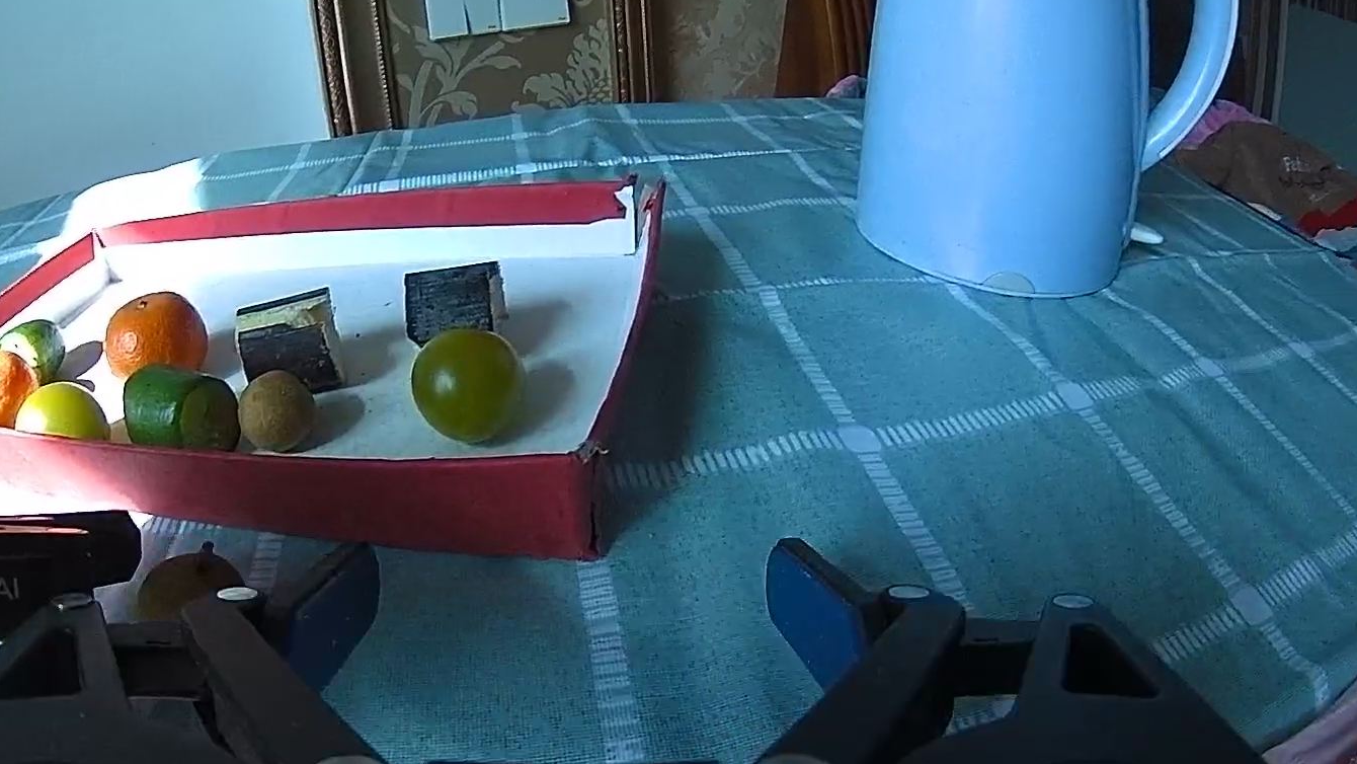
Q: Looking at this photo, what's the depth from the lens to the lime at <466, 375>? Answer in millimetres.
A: about 219 millimetres
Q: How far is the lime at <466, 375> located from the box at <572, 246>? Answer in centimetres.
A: about 13.6 centimetres
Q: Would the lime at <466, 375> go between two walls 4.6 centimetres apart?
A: yes
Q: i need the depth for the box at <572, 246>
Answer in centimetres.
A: about 33.8 centimetres
